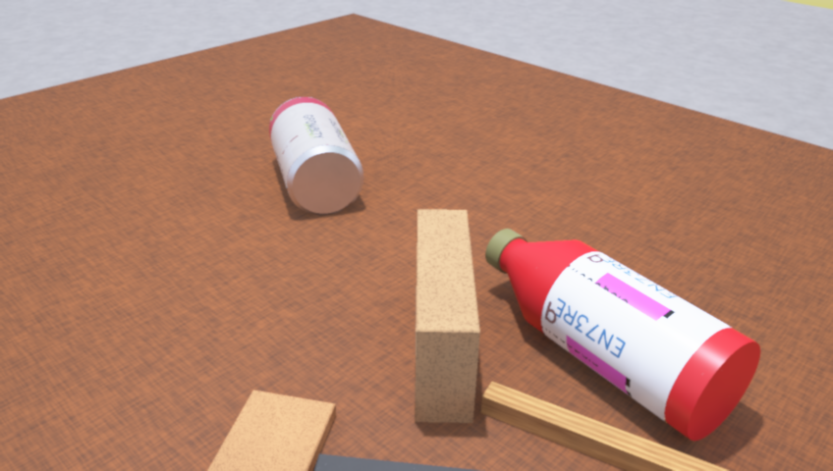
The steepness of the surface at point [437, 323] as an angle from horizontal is 0°.
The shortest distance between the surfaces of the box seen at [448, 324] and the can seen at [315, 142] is 12.3cm.
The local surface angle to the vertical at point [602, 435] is 90°.
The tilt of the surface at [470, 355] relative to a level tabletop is 90°.
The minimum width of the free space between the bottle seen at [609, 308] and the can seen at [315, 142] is 14.9cm.
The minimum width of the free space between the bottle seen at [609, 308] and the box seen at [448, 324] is 1.5cm.
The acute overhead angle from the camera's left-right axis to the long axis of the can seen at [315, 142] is 73°.
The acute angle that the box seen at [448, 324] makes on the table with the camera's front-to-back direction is 0°.
